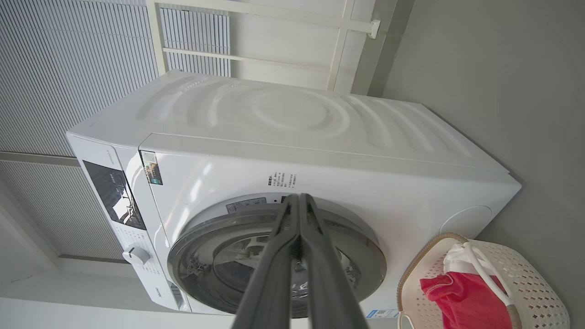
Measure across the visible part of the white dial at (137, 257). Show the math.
True size: about 5.7 cm
Endpoints: (125, 248), (145, 262)
Size in pixels = sqrt((145 - 125)^2 + (262 - 248)^2) = 24 px
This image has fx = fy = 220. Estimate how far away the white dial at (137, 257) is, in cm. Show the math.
Depth = focal length * true size / size in pixels = 220 * 5.7 / 24 = 52.2 cm
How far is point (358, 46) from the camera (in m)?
1.13
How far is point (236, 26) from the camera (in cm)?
109.1
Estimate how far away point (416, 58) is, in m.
0.83
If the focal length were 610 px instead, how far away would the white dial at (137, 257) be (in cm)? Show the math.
Depth = focal length * true size / size in pixels = 610 * 5.7 / 24 = 144.9 cm
